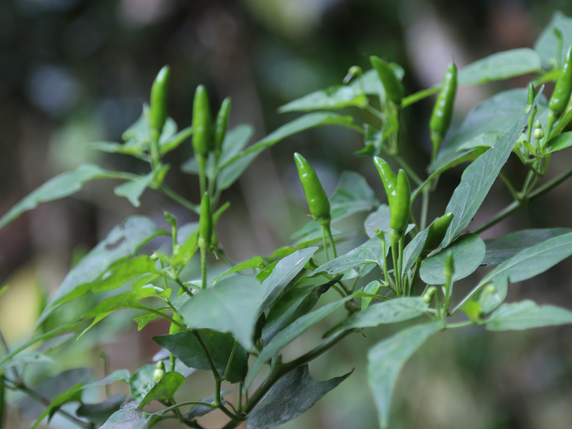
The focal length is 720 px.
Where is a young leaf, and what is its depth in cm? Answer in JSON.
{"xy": [51, 193], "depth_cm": 22.1}
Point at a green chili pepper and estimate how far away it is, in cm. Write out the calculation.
Location: (444, 108)
Edge pixels: (433, 157), (454, 62)
Size in the image = √((454 - 433)² + (157 - 62)²) = 97 px
True size ≈ 2.7 cm
Distance = focal length · true size / size in the image = 720 · 2.7 / 97 = 20.0 cm
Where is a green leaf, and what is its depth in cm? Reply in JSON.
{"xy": [542, 235], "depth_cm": 18.0}
